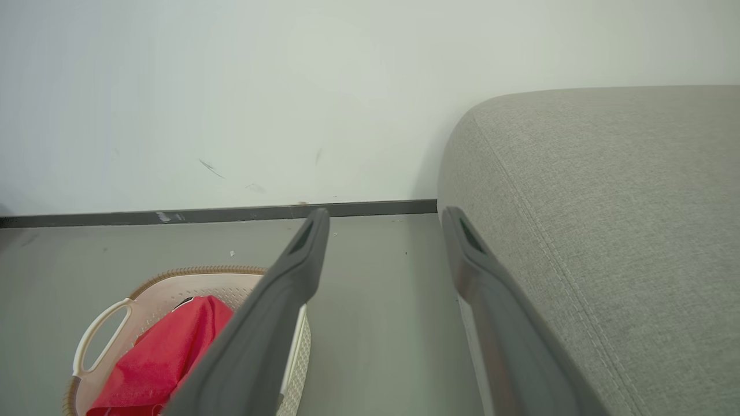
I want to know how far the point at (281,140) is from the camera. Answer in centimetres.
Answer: About 58.6 centimetres.
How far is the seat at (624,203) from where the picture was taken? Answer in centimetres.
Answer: About 22.1 centimetres.
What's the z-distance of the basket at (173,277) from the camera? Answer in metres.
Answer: About 0.451 metres.
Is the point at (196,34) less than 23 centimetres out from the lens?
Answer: No.
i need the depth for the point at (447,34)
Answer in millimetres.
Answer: About 438 millimetres.
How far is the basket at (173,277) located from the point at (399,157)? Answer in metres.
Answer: About 0.454 metres.
